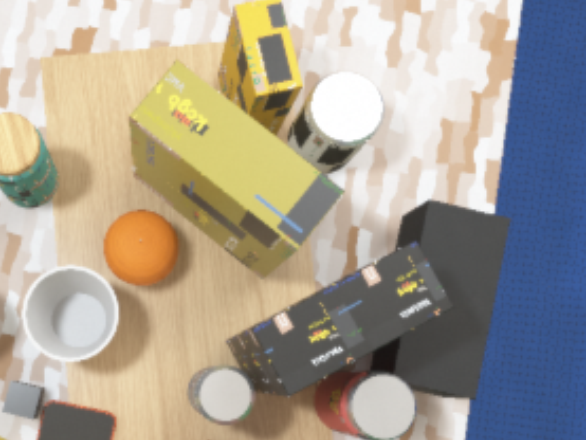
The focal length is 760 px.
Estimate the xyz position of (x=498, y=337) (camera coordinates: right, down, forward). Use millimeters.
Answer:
(434, 256, 1729)

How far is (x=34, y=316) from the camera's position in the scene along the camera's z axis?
0.705 metres

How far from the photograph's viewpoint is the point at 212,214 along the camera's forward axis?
2.376ft

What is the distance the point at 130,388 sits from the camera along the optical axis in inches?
30.32

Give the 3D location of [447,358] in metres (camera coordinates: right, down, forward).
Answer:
(0.145, 0.133, 0.756)

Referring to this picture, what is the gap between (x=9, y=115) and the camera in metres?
0.664

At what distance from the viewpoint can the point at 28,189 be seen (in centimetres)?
71.2

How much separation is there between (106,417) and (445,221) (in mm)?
391

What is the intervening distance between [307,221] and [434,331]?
20.1 cm

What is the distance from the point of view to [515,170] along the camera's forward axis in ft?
5.945

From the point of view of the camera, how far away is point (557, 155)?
183.7cm

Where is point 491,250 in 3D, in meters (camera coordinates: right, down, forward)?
(0.188, 0.032, 0.786)

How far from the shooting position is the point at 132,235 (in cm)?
73.3

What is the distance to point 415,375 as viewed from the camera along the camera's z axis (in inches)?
29.42
